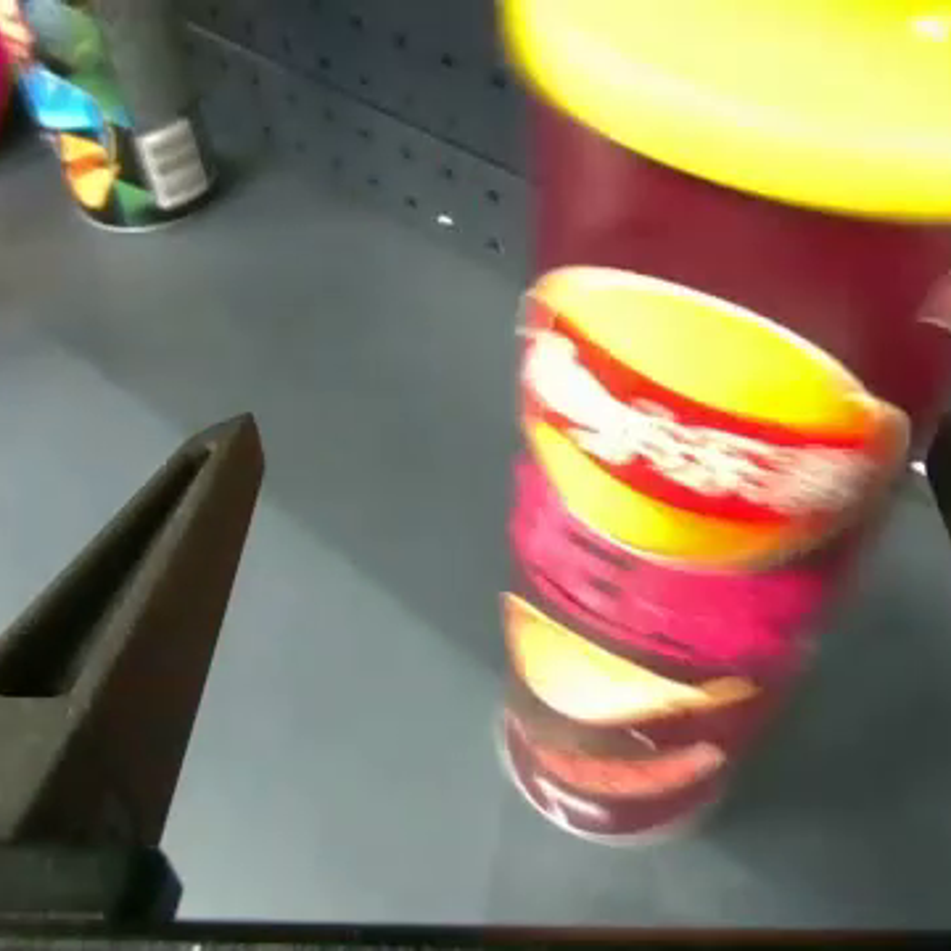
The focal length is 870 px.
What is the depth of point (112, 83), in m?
0.339
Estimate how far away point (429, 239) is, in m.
0.409
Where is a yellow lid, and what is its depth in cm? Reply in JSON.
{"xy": [928, 109], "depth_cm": 7.4}
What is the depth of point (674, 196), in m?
0.085
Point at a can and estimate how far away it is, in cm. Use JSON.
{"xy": [93, 48], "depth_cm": 32.7}
